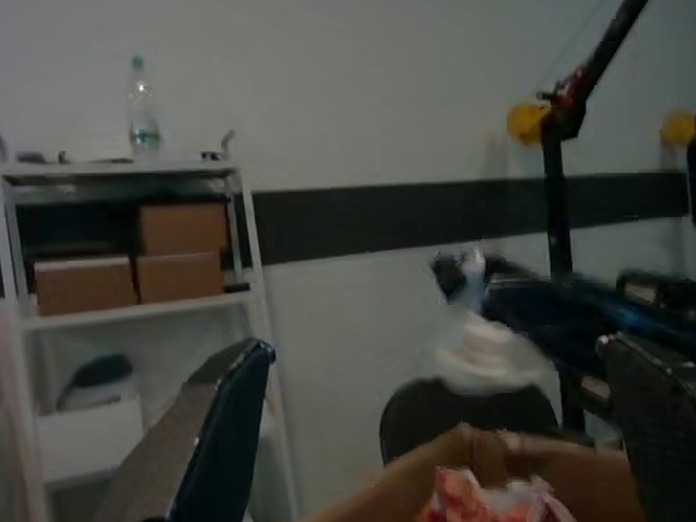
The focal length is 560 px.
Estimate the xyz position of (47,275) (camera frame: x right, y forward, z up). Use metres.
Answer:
(-0.648, 1.234, -0.032)

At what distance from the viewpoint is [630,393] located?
0.301 ft

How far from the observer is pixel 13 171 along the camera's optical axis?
48.60 inches

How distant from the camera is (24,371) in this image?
1178 mm

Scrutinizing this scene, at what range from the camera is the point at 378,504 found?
15.54 inches

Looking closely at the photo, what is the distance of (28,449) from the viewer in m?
1.144

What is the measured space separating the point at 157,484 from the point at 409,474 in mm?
386

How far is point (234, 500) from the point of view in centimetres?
8.4

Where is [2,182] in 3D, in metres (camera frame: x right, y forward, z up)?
(-0.731, 1.222, 0.166)

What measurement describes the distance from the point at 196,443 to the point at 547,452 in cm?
41.2

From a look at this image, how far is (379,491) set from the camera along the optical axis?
39.9cm

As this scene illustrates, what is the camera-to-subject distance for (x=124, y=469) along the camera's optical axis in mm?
75

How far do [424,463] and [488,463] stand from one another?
57mm

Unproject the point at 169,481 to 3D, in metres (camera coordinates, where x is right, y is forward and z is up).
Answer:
(-0.022, 0.067, -0.027)

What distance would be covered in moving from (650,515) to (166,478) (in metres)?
0.078

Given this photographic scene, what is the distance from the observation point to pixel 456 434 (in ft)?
1.546
